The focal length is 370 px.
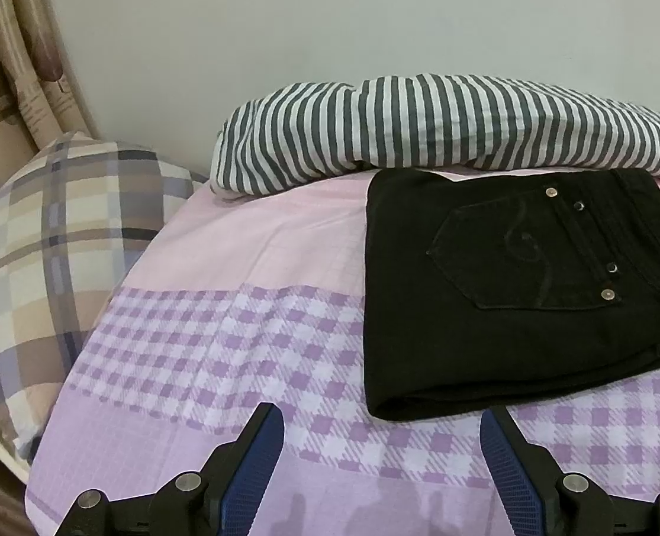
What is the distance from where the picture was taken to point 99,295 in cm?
38.2

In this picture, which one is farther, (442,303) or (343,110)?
(343,110)

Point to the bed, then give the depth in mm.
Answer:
(260, 363), 259 mm

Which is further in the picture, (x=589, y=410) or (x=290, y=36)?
(x=290, y=36)

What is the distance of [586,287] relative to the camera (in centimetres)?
20.5

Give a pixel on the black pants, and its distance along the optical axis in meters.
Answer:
(521,292), 0.218 meters

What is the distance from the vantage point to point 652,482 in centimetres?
12.2

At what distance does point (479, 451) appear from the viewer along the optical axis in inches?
7.03

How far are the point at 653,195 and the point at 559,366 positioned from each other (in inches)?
7.40

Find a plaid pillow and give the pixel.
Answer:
(35, 280)

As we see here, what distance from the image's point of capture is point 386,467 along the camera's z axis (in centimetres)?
18.8

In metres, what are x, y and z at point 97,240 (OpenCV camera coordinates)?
(-0.307, -0.045, 0.409)

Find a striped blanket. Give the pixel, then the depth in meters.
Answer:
(473, 132), 0.348 meters

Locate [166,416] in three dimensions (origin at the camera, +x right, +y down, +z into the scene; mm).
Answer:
(-132, 110, 249)

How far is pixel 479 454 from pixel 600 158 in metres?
0.37

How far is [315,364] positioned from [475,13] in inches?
20.29

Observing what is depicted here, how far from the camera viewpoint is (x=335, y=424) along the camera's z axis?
0.704 feet

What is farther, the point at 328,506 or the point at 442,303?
the point at 442,303

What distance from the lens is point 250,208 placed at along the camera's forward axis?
421mm

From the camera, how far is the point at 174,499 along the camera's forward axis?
0.07 metres

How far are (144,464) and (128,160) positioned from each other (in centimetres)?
47.0
